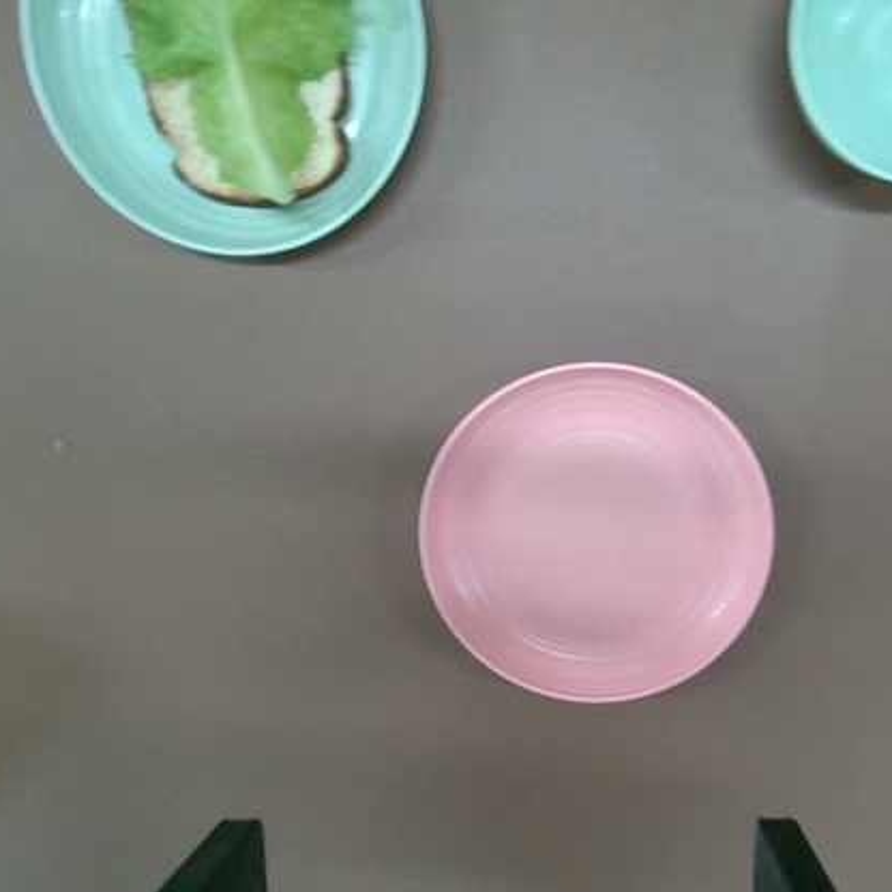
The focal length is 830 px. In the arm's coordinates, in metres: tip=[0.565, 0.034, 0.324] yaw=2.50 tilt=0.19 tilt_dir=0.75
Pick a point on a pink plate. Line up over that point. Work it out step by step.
Pink plate: at (597, 504)
Spot straight below the gripper: (565, 473)
Error right in the picture ≈ 0.019 m
Error up in the picture ≈ -0.018 m
Picture right, in the arm's axes = (cos(yaw), sin(yaw)) = (cos(2.50), sin(2.50)) = (-0.801, 0.598)
Picture up, in the arm's axes = (-sin(yaw), cos(yaw)) = (-0.598, -0.801)
Move = error right * picture right + error up * picture up = 0.019 * (-0.801, 0.598) + (-0.018) * (-0.598, -0.801) = (-0.004, 0.026) m
Target = tip + move = (0.565, 0.034) + (-0.004, 0.026) = (0.561, 0.060) m
Length of the move = sqrt((-0.004)^2 + 0.026^2) = 0.026 m
Already lined up (within 0.02 m)? 0.026 >= 0.02, so no
